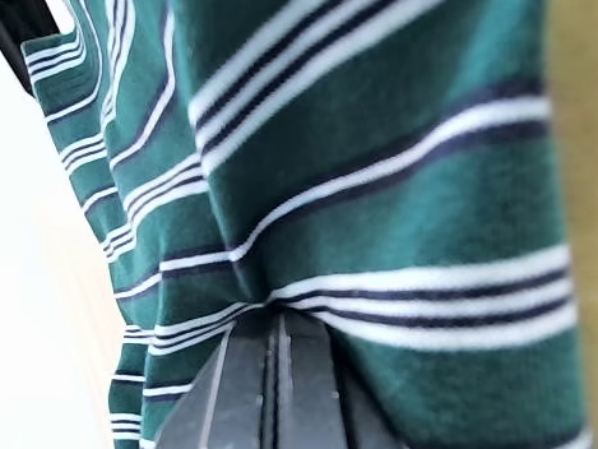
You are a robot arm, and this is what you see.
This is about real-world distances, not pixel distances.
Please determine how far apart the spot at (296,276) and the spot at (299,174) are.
~2.0 centimetres
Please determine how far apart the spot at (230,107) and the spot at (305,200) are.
~2.0 centimetres
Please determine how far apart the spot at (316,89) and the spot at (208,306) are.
~5.3 centimetres
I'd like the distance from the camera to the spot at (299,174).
~6.9 centimetres
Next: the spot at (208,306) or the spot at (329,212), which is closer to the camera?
the spot at (329,212)
